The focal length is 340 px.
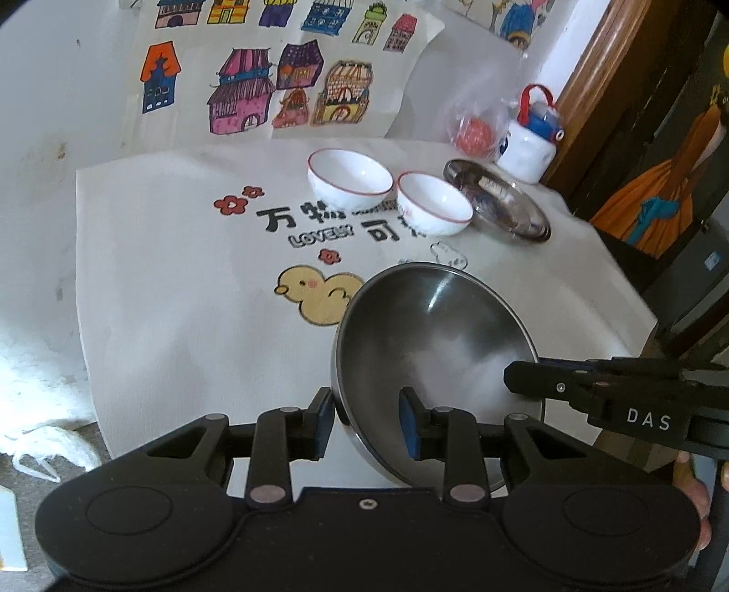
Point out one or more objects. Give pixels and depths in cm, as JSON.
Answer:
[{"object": "steel bowl", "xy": [433, 337], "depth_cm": 19.8}, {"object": "orange ball", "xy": [474, 132], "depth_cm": 51.1}, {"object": "white printed cloth", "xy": [182, 296], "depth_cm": 21.6}]

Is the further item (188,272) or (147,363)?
(188,272)

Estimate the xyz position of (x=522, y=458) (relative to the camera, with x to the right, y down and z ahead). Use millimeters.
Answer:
(37, 35, 71)

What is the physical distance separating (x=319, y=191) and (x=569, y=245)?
1.321ft

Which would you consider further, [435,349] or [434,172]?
[434,172]

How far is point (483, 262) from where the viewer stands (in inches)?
13.95

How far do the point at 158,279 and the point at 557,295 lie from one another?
414 millimetres

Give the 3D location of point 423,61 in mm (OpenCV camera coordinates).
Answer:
(83, -374, 399)

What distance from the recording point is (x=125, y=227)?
23.2cm

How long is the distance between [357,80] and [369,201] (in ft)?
0.727

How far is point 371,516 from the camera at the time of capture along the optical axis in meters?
0.054

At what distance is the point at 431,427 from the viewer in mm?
105

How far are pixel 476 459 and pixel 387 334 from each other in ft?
0.385

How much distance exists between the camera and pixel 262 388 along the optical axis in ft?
0.654

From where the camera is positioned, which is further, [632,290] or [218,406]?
[632,290]

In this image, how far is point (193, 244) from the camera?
24.6 cm

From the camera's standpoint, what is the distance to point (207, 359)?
0.197m

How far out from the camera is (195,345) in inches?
7.85
